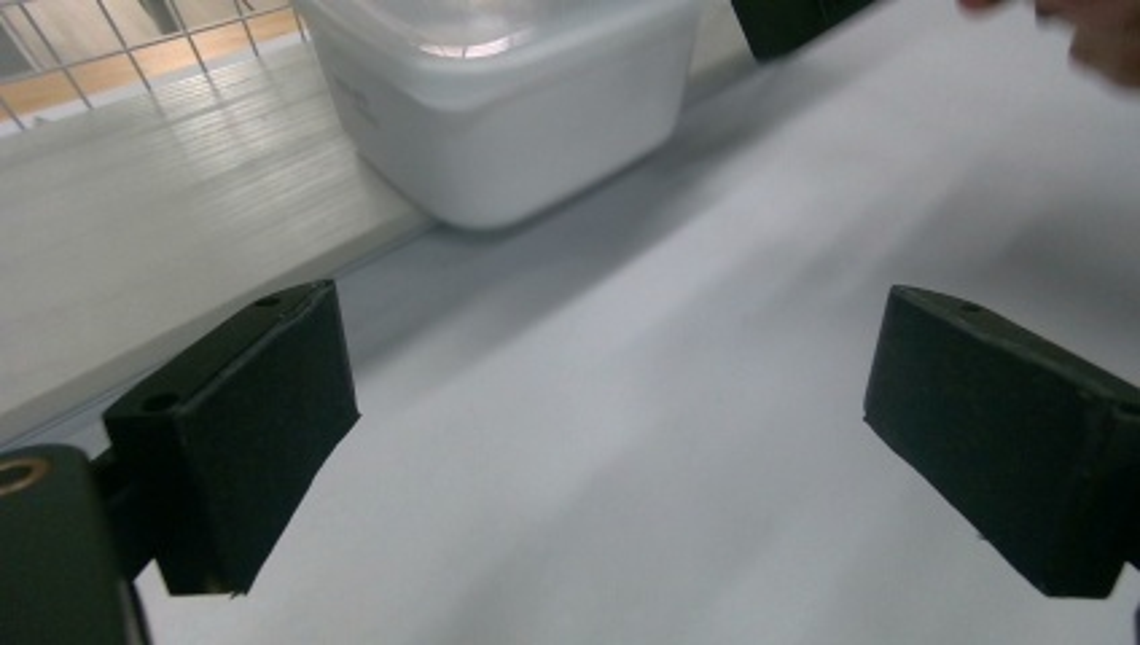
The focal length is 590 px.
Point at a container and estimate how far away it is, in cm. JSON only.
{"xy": [512, 108], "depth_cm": 17.6}
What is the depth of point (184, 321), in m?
0.179
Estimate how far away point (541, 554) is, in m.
0.151
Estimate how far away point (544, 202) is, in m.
0.221
